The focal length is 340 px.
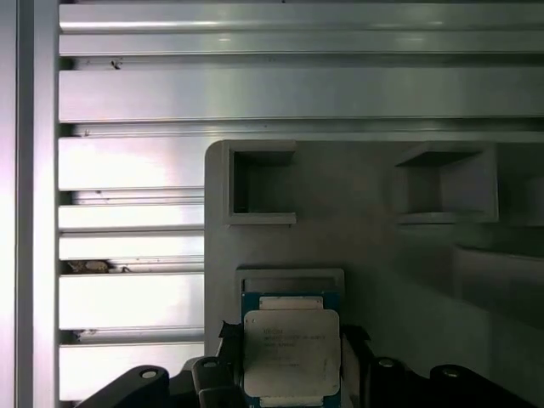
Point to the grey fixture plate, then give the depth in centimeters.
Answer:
(374,256), 19.0 centimeters

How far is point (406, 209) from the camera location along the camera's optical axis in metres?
0.191

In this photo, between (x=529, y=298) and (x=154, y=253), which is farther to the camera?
(x=154, y=253)

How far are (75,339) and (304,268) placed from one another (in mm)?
139

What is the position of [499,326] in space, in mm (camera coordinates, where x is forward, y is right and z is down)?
(191, 131, 68)

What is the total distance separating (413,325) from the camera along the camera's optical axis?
0.622ft

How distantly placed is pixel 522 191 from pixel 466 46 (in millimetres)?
93

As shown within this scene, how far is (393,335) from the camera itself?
0.621 feet

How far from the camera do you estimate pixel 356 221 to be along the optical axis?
0.624 feet

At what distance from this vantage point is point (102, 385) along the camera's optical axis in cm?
19.1

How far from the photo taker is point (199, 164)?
0.640 ft

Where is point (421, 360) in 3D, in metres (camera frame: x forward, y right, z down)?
(0.189, 0.085, 0.086)

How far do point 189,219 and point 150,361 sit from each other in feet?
0.277

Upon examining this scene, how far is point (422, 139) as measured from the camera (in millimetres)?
201

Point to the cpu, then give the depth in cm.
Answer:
(291,352), 14.8 cm

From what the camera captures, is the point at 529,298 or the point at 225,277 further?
the point at 225,277

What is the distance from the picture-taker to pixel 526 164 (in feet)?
0.638

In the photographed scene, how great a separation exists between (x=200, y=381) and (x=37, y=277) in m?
0.142

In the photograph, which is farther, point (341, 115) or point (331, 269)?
point (341, 115)
